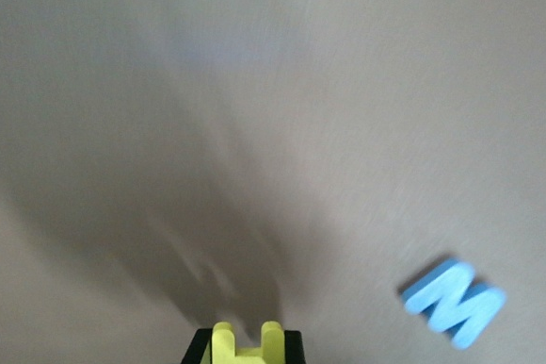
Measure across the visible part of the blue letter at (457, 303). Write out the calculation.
Real span ≈ 3.5 cm
Edge pixels: (425, 277), (485, 325)
Span in pixels = √((485 - 425)² + (325 - 277)²) = 77 px
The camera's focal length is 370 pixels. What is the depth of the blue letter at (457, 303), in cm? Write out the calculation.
Distance = focal length × real span / span in pixels = 370 × 3.5 / 77 = 16.8 cm
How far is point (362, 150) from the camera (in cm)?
15.2
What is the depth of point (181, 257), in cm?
17.0
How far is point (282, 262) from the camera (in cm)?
16.8
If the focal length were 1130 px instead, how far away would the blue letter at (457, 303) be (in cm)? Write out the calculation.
Distance = focal length × real span / span in pixels = 1130 × 3.5 / 77 = 51.4 cm
